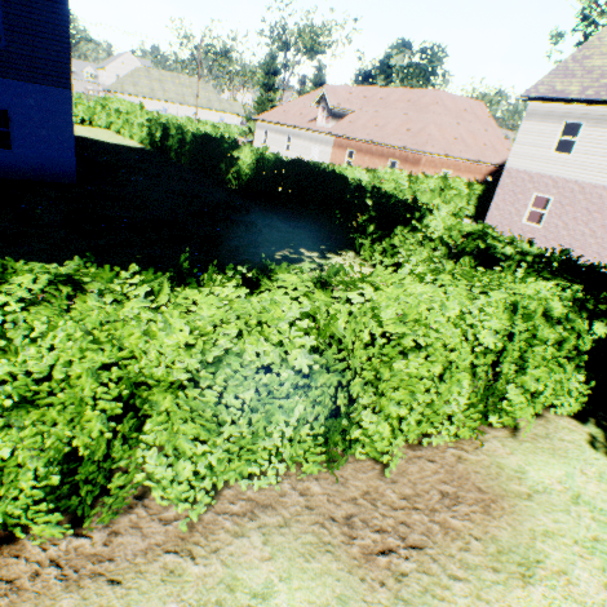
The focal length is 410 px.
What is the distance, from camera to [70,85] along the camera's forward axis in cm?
1530

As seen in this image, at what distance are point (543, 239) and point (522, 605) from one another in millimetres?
21507

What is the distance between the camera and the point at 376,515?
15.2ft

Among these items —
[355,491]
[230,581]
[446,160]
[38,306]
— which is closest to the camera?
[38,306]

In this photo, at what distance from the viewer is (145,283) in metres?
4.14

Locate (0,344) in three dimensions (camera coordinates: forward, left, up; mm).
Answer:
(2706, 2069, -278)

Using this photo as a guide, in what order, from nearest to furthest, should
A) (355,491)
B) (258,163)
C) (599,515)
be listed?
(355,491)
(599,515)
(258,163)

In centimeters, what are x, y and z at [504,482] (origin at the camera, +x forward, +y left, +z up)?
(557, -262, -235)

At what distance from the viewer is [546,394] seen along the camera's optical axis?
624 centimetres

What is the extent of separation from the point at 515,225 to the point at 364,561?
22.9 m

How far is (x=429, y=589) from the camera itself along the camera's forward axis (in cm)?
400

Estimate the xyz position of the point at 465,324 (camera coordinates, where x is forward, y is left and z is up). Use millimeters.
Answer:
(4767, -1813, -242)

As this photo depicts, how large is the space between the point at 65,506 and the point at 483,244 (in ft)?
30.3

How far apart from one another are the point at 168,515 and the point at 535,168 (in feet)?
79.1

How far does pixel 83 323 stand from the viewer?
2.98 m

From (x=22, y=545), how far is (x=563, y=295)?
7.32 meters

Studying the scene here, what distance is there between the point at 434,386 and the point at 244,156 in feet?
60.7

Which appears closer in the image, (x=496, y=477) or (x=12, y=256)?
(x=496, y=477)

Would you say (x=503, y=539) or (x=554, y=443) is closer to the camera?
(x=503, y=539)

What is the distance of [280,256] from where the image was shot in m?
12.8

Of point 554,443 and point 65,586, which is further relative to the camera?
point 554,443

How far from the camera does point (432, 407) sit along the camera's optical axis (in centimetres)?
498

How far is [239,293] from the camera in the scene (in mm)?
4321
